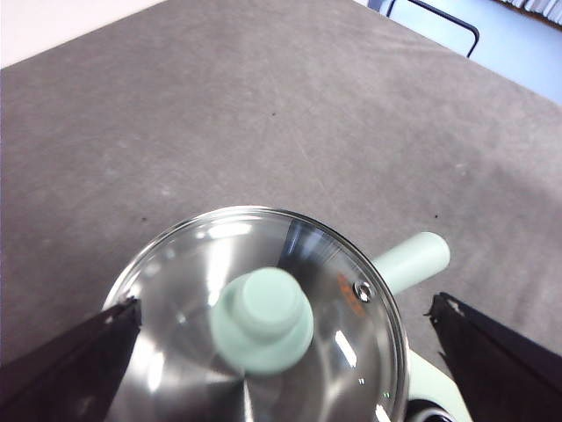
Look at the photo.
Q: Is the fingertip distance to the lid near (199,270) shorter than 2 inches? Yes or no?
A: No.
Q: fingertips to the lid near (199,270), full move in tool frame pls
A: 2.0 inches left, then 1.5 inches down, then 3.6 inches forward.
